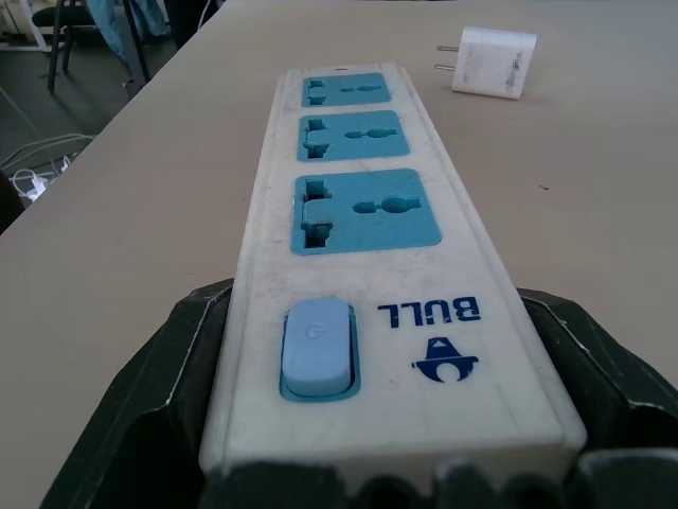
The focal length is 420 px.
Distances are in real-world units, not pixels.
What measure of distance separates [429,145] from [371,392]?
7.9 cm

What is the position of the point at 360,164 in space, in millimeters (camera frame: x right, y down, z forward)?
(7, -24, 113)

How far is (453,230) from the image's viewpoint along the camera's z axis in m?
0.088

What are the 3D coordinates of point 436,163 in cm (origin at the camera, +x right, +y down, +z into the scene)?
(2.7, -2.4, 11.1)

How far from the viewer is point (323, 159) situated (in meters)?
0.116

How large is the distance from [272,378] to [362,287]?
2.3 cm

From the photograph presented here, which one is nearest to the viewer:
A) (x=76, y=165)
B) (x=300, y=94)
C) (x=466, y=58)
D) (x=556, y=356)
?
(x=556, y=356)

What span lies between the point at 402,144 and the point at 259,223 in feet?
0.165

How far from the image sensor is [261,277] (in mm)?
81

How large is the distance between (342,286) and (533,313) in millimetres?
35

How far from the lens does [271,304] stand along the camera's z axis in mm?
75

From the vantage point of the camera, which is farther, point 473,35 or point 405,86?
point 473,35

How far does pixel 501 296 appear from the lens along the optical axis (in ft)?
0.240

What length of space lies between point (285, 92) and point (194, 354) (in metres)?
0.120

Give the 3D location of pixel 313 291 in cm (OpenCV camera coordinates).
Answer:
(-0.4, 0.7, 7.7)

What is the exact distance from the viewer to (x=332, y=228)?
9.3 centimetres

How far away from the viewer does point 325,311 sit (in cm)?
6.9

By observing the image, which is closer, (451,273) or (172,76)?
(451,273)

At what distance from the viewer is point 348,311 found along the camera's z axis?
0.226ft

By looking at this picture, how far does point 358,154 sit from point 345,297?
0.055m

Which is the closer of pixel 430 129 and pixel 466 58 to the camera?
pixel 430 129

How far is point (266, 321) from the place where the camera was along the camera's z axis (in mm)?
72

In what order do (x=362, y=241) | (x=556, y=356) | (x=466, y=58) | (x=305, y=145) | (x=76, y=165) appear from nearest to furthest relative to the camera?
(x=556, y=356)
(x=362, y=241)
(x=305, y=145)
(x=76, y=165)
(x=466, y=58)
